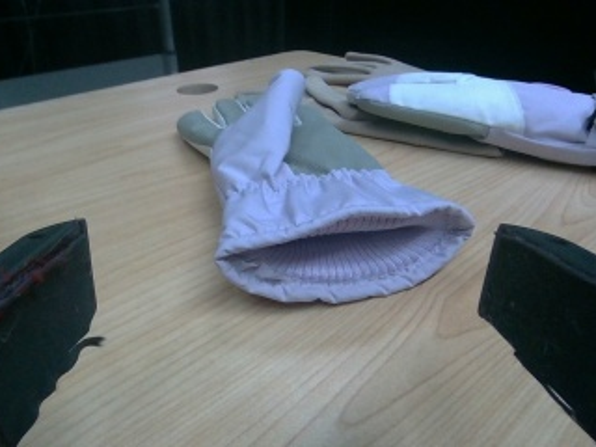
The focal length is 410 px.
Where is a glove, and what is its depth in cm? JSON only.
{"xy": [563, 125], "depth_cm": 27.0}
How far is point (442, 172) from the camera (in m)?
0.286
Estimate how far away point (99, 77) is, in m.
1.112
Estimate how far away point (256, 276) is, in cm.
17.3
